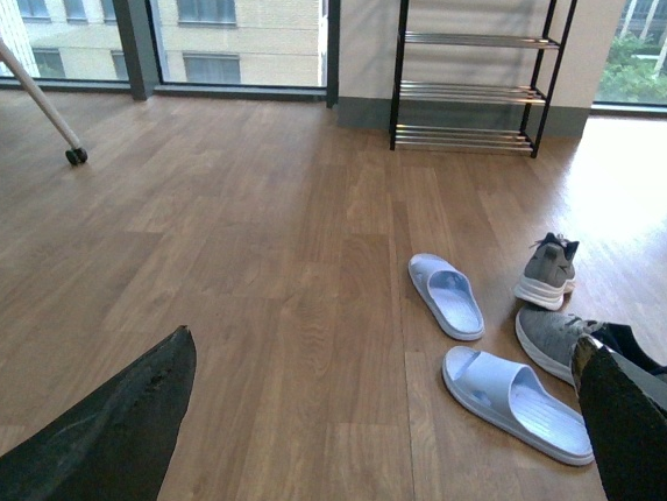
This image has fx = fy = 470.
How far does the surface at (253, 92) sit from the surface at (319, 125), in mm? 453 millimetres
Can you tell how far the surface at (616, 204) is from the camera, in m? 1.264 metres
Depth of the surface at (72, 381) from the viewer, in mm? 728 millimetres
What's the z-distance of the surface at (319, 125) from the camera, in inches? 74.2 inches
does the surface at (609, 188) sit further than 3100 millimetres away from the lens nope
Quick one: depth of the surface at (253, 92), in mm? 2130 millimetres
